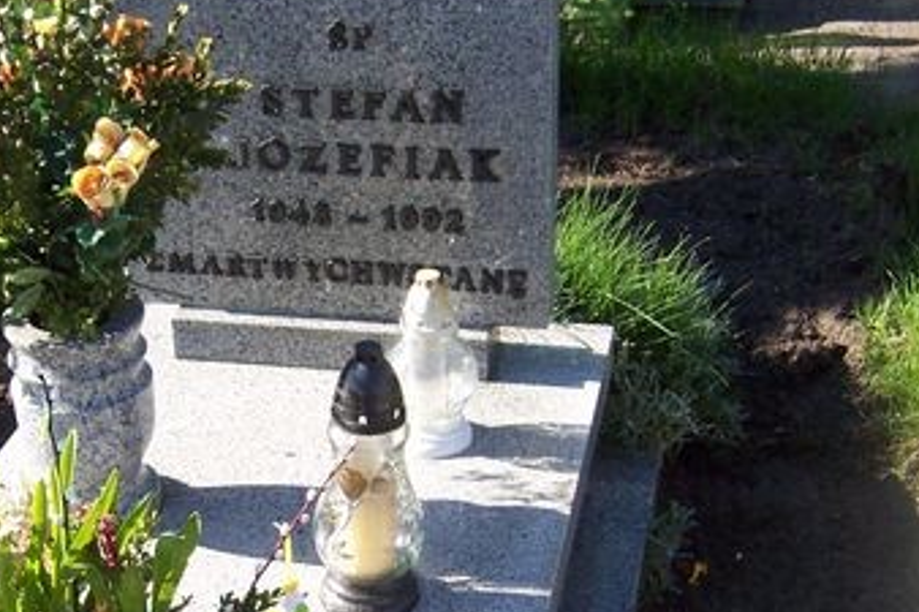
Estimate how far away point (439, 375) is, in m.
2.10
